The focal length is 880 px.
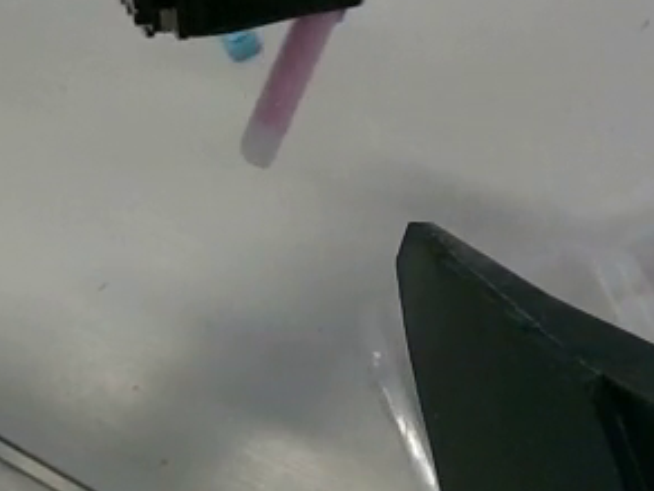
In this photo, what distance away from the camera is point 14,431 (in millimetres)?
530

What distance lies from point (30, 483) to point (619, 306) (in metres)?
0.34

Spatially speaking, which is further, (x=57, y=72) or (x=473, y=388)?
(x=57, y=72)

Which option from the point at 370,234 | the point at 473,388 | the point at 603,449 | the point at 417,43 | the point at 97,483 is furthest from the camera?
the point at 417,43

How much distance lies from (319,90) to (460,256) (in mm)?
486

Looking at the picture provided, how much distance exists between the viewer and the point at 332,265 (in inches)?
21.38

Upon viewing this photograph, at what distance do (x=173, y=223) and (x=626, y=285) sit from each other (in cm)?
27.1

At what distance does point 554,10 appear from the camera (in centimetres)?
59.7

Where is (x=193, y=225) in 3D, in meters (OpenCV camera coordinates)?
(-0.087, -0.013, 0.572)

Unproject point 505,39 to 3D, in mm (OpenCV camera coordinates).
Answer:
(117, -137, 593)

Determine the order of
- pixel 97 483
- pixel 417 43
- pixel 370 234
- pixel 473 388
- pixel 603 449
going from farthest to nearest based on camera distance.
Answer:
pixel 417 43 > pixel 370 234 > pixel 97 483 > pixel 473 388 > pixel 603 449

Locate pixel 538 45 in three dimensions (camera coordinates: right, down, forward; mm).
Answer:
(137, -131, 586)

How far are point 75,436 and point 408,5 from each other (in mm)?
364

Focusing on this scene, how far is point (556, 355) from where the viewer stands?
0.09 meters

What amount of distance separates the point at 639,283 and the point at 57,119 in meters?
0.40

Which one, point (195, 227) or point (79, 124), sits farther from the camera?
point (79, 124)

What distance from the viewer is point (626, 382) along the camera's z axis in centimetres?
8.7

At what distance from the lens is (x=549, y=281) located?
0.52 metres

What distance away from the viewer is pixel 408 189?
55.6 centimetres

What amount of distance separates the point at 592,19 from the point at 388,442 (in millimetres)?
304

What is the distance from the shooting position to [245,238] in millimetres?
561

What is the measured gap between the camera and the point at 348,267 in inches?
21.27

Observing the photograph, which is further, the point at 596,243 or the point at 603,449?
the point at 596,243
